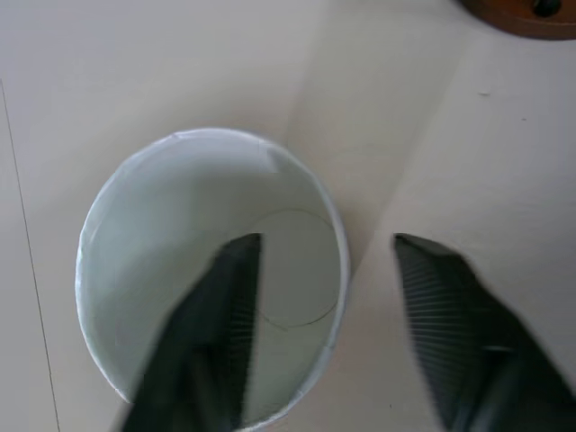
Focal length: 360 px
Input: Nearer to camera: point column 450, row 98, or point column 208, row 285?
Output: Point column 208, row 285 is the nearer one.
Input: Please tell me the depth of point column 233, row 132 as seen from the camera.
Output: Depth: 100 millimeters.
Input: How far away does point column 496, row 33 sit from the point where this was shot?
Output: I'd say 164 millimeters.
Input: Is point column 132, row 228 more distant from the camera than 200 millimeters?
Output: No
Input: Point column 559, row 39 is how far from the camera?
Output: Maybe 156 millimeters.
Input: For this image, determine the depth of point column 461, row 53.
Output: It's roughly 167 millimeters from the lens.
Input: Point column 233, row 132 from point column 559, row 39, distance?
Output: Estimated: 158 millimeters.
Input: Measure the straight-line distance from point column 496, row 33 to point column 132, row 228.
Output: It's about 180 millimeters.
